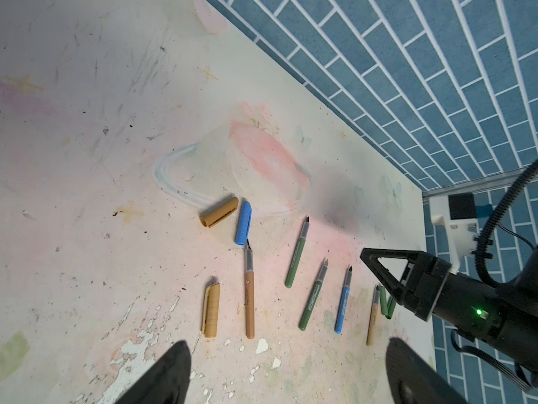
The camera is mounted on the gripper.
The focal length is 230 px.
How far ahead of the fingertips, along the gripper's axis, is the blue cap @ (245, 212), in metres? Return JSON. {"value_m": 0.230}
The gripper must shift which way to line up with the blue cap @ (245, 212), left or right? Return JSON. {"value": "left"}
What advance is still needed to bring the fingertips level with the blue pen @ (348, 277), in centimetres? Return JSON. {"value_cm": 29.2}
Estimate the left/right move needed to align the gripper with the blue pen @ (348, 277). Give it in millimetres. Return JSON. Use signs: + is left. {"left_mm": -118}
